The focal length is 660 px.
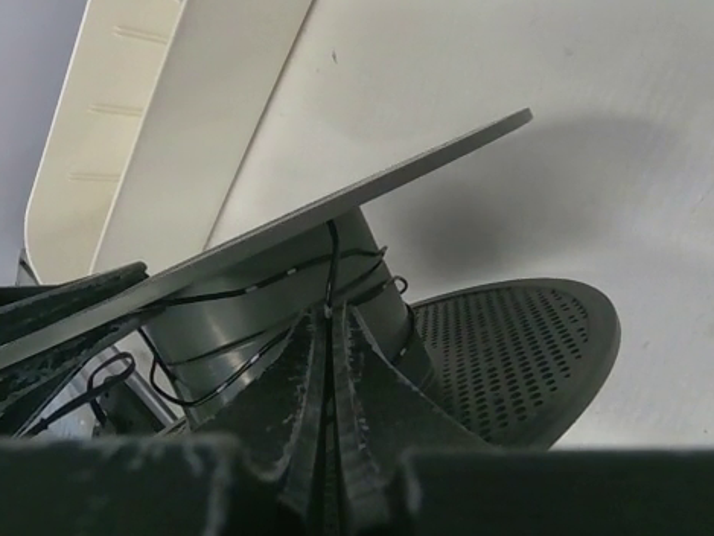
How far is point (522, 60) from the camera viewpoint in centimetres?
28.2

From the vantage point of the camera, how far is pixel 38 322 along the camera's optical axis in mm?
155

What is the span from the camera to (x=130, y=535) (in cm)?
3.0

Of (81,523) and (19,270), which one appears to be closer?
(81,523)

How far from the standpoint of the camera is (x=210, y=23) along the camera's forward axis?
327 millimetres

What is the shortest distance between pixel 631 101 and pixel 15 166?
0.568 meters

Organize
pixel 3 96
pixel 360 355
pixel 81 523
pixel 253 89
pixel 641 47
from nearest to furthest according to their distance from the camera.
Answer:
pixel 81 523
pixel 360 355
pixel 641 47
pixel 253 89
pixel 3 96

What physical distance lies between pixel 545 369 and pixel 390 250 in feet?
0.552

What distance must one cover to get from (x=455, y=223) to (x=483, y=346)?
12.1 cm

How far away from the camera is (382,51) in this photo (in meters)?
0.333

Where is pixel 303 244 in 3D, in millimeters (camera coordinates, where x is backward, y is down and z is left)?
(-185, -7, 16)

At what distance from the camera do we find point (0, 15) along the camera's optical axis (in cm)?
54.2

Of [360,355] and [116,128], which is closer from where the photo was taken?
[360,355]

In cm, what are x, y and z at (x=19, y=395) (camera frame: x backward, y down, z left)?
(-15.5, 3.0, 8.2)

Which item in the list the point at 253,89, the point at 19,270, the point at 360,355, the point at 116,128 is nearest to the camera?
the point at 360,355

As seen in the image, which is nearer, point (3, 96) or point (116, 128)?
point (116, 128)

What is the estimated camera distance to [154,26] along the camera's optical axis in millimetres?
405

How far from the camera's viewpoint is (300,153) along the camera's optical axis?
37.6cm

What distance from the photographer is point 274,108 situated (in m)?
0.389

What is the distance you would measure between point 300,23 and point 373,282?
22.3 centimetres

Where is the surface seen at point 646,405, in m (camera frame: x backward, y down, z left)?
(-0.254, 0.052, -0.109)

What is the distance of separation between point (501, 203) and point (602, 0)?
9.1 cm

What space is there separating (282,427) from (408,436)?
0.050ft
